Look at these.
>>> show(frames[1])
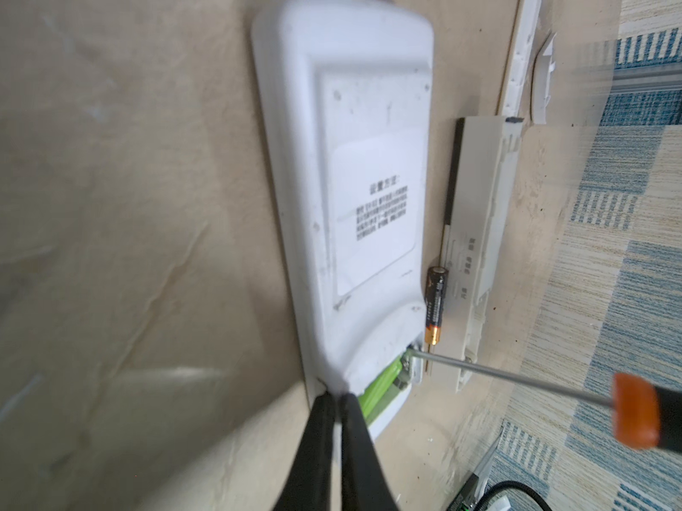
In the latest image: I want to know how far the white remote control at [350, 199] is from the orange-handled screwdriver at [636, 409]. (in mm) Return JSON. {"estimate_mm": 94}
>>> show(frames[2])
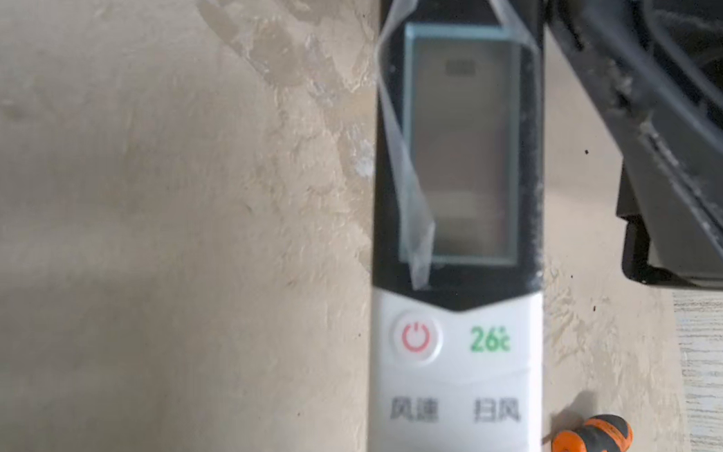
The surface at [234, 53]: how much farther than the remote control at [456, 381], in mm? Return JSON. {"estimate_mm": 69}
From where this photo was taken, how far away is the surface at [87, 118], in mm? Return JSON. {"estimate_mm": 111}
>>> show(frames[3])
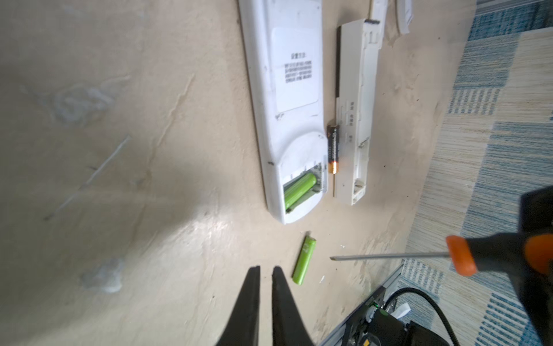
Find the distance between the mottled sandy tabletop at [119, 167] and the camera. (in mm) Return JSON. {"estimate_mm": 83}
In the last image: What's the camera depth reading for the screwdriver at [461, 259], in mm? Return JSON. {"estimate_mm": 99}
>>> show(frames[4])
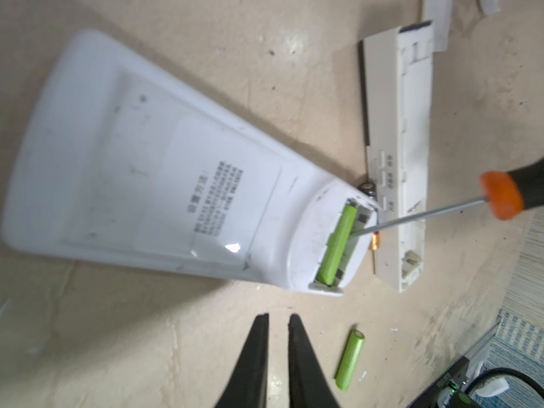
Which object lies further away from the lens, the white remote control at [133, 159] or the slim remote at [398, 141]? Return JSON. {"estimate": "slim remote"}
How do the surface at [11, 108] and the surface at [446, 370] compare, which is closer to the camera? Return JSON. {"estimate": "surface at [11, 108]"}
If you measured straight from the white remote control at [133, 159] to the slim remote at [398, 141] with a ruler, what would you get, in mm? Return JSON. {"estimate_mm": 117}
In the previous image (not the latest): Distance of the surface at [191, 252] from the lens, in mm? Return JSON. {"estimate_mm": 114}
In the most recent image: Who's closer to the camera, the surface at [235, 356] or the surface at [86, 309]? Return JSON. {"estimate": "surface at [86, 309]"}
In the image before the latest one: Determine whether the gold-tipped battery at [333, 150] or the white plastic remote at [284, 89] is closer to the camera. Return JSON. {"estimate": "white plastic remote"}
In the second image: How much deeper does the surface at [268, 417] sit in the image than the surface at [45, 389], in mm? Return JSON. {"estimate_mm": 29}
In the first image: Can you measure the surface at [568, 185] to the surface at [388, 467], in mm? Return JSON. {"estimate_mm": 506}
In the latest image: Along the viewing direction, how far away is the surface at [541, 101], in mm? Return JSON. {"estimate_mm": 292}
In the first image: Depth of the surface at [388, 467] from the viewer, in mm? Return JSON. {"estimate_mm": 190}
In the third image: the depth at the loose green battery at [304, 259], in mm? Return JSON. {"estimate_mm": 190}
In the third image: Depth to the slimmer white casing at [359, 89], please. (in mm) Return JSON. {"estimate_mm": 158}
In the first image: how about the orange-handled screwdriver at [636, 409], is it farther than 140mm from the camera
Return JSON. {"estimate": false}
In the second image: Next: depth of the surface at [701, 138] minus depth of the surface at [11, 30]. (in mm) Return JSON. {"estimate_mm": -28}
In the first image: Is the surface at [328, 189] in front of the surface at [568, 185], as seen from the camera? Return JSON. {"estimate": true}
